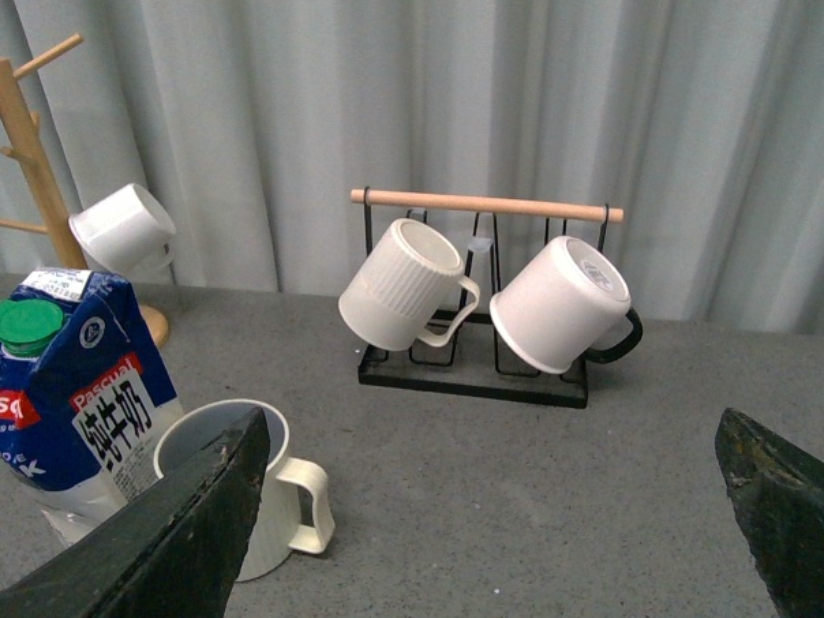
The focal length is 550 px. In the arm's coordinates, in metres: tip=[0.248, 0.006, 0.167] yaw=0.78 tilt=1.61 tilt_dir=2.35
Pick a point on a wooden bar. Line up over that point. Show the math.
Wooden bar: pixel (396, 198)
Where the gripper would land: below the picture
Error right in the picture: about -0.049 m
Error up in the picture: about 0.417 m
Picture right, in the arm's axes = (cos(yaw), sin(yaw)) = (cos(0.78), sin(0.78)) = (0.711, 0.703)
Picture up, in the arm's axes = (-sin(yaw), cos(yaw)) = (-0.703, 0.711)
Move = error right * picture right + error up * picture up = -0.049 * (0.711, 0.703) + 0.417 * (-0.703, 0.711) = (-0.328, 0.262) m
New position = tip + move = (0.248, 0.006) + (-0.328, 0.262) = (-0.080, 0.268) m
Length of the move = sqrt((-0.328)^2 + 0.262^2) = 0.420 m
Lined up already (within 0.02 m)? 0.420 >= 0.02, so no
